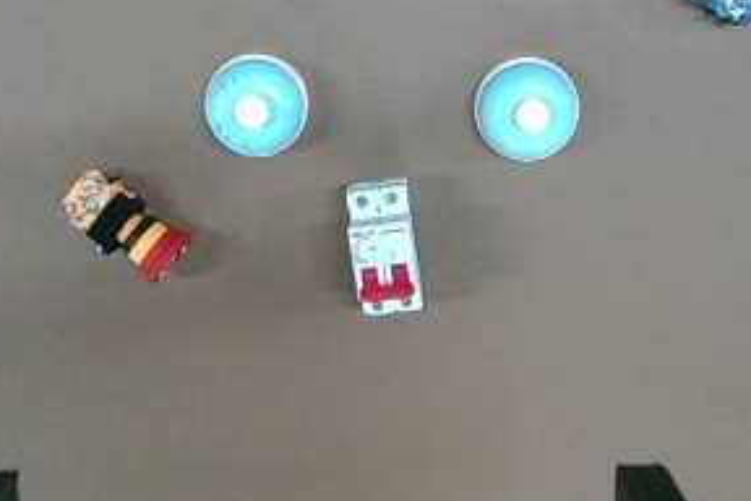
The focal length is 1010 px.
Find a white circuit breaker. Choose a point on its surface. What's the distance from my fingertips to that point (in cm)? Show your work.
Where the fingertips would meet: at (317, 486), depth: about 16.4 cm
White circuit breaker: at (382, 207), depth: about 59.6 cm
Ahead = object depth - fingertip depth = 59.6 - 16.4 = 43.2 cm
Right of the fingertips: about 1.0 cm
Down from the fingertips: about -0.8 cm
Distance = sqrt(ahead^2 + right^2 + down^2) = sqrt(43.2^2 + 1.0^2 + (-0.8)^2) = 43.2 cm
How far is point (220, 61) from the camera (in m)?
0.636
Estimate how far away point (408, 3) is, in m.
0.627
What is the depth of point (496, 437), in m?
0.660
